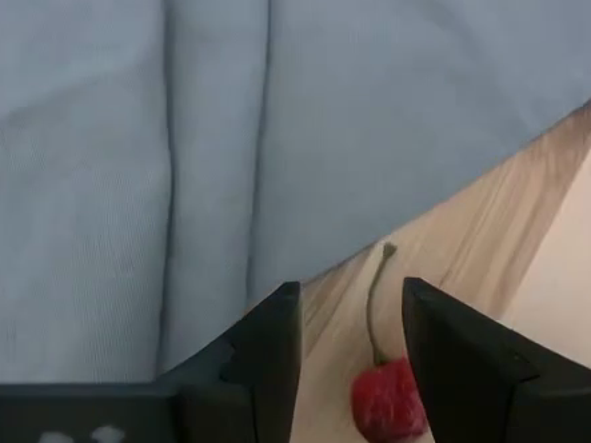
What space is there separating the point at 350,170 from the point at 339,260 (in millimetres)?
28

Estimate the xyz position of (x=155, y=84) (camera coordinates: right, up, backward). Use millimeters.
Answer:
(-42, 41, -132)

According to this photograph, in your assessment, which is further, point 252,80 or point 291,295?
point 252,80

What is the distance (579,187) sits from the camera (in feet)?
0.43

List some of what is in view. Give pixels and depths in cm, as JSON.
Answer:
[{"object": "cherry", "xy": [387, 404], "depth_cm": 11.8}]

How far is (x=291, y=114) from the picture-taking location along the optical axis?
137 mm

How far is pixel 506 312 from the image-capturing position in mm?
127

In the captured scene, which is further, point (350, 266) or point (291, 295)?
point (350, 266)

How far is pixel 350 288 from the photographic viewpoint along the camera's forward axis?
5.12 inches

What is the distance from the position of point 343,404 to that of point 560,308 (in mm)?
71

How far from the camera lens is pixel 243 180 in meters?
0.13

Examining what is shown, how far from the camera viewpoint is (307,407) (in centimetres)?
12.5

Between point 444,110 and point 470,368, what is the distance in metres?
0.09

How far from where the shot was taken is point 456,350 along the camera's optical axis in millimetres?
73

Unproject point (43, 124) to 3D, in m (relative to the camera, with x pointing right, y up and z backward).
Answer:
(-0.075, 0.029, -0.131)

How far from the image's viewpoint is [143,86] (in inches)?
5.15
